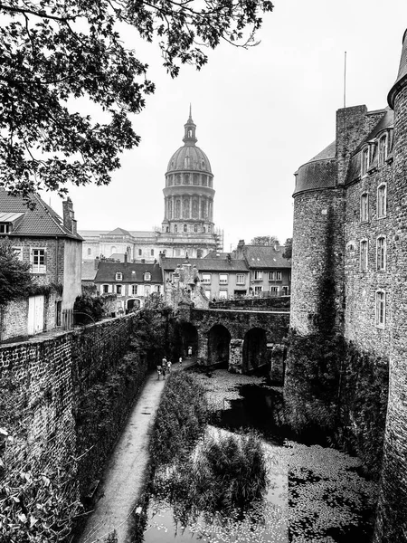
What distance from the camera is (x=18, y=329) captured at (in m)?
16.4

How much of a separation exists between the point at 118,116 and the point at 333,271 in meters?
13.6

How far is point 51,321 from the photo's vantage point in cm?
1902

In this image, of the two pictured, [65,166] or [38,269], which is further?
[38,269]

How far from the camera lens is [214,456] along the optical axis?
13.0 metres

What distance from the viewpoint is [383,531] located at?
8398 mm

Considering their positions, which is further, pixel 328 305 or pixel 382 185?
pixel 328 305

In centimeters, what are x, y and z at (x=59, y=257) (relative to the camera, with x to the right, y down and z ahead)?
(-747, -73, 2036)

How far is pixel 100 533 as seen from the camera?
373 inches

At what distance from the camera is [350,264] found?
55.0 ft

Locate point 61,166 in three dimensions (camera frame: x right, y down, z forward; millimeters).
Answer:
(-2439, -1800, 6773)

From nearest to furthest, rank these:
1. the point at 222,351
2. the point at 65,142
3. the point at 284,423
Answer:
the point at 65,142, the point at 284,423, the point at 222,351

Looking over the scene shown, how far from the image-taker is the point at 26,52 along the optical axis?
19.0 feet

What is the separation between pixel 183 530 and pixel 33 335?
10.7 meters

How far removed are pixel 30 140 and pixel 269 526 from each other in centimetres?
1070

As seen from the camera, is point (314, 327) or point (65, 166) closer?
point (65, 166)

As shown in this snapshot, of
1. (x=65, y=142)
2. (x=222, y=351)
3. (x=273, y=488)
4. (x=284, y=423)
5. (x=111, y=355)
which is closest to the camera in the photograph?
(x=65, y=142)

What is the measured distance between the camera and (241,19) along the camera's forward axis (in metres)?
5.41

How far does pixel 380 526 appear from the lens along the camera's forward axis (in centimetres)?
864

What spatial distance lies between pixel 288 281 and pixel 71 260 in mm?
31420

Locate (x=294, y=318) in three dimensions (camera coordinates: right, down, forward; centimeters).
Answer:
(446, 229, 1928)

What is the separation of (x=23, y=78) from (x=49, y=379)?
5.77 meters

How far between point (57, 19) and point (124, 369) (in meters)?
13.2
